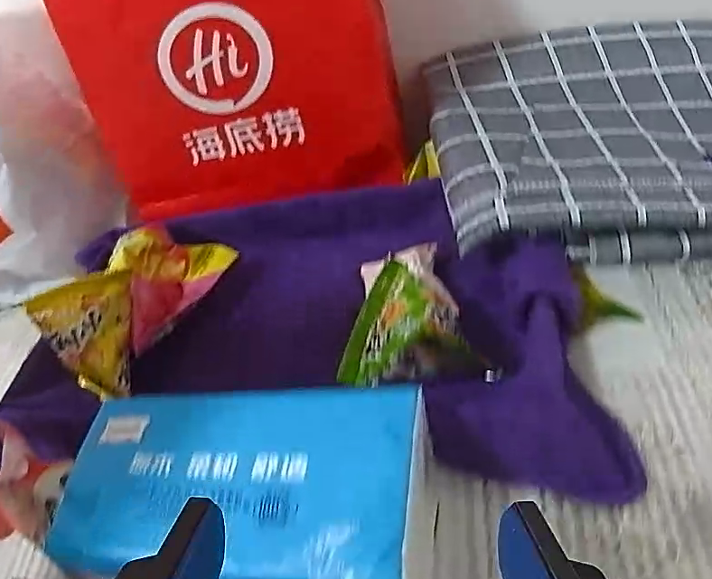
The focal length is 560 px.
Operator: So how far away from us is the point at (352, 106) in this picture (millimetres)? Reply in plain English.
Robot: The point at (352, 106) is at a depth of 385 millimeters.
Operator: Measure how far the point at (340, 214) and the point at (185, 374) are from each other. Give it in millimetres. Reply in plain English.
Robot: The vector from the point at (340, 214) to the point at (185, 374) has a length of 161 millimeters.
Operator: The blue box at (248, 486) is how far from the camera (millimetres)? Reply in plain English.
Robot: The blue box at (248, 486) appears at a camera distance of 192 millimeters.
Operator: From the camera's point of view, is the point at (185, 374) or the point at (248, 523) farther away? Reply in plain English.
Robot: From the camera's viewpoint, the farther of the point at (248, 523) and the point at (185, 374) is the point at (185, 374).
